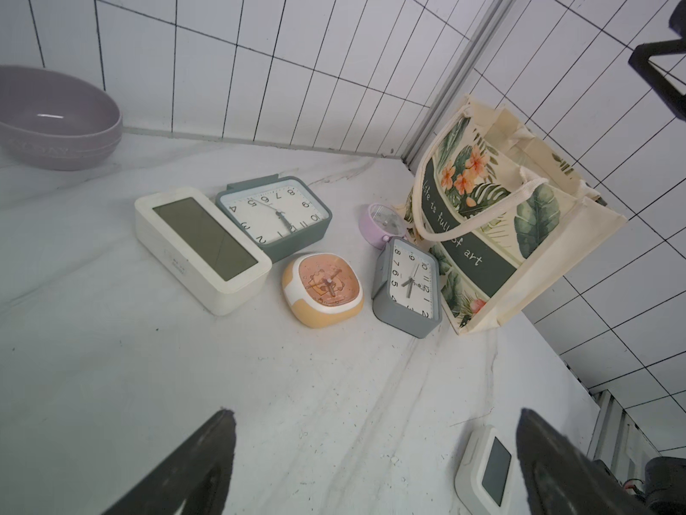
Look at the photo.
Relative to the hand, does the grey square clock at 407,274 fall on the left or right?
right
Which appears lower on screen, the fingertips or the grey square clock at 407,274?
the fingertips
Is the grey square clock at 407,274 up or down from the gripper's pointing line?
down
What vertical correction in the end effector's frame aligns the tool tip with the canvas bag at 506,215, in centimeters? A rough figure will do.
4 down
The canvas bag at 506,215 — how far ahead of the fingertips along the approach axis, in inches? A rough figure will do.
13
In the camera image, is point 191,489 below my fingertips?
yes
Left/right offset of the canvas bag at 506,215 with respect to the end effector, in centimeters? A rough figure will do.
19 to the right
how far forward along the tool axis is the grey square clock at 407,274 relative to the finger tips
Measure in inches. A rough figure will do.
13
